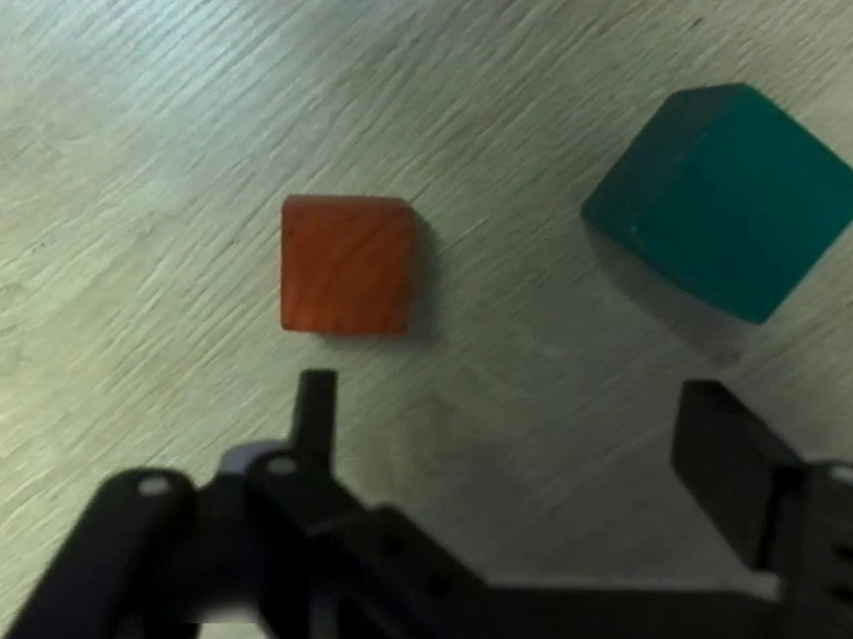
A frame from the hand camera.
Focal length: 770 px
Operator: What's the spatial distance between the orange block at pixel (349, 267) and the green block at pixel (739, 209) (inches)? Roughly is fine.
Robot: About 4 inches apart.
